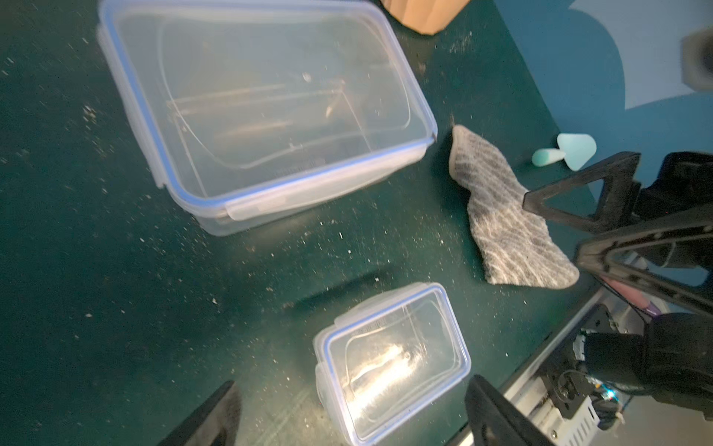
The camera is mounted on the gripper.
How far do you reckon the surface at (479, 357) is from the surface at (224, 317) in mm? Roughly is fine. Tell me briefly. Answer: The distance is about 295 millimetres.
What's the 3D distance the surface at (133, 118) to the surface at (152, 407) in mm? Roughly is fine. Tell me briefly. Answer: The distance is about 192 millimetres.
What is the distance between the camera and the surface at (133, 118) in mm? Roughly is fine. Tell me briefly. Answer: Estimated at 154 millimetres.
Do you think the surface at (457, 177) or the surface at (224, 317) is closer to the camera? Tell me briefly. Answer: Closer: the surface at (224, 317)
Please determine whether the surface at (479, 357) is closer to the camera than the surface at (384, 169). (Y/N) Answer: N
